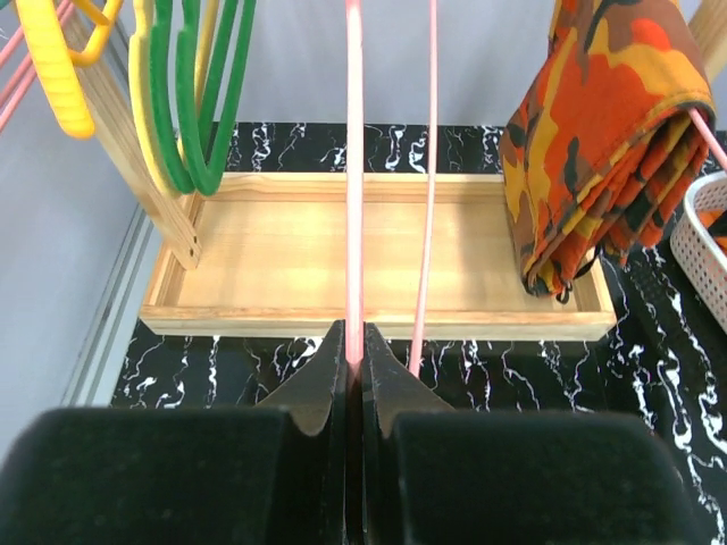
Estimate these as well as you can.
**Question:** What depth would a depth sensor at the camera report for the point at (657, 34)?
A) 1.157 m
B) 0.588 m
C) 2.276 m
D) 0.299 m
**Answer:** D)

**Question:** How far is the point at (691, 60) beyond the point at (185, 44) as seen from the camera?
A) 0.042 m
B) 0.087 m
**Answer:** B)

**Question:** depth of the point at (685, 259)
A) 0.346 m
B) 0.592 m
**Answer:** B)

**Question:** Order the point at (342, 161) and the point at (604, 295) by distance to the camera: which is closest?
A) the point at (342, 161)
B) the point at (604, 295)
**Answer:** B)

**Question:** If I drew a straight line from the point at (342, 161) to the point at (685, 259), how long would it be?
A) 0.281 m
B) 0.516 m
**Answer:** B)

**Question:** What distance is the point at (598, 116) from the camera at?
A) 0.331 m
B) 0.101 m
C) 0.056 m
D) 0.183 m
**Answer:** A)

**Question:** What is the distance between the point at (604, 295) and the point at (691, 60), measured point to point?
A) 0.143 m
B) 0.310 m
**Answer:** B)

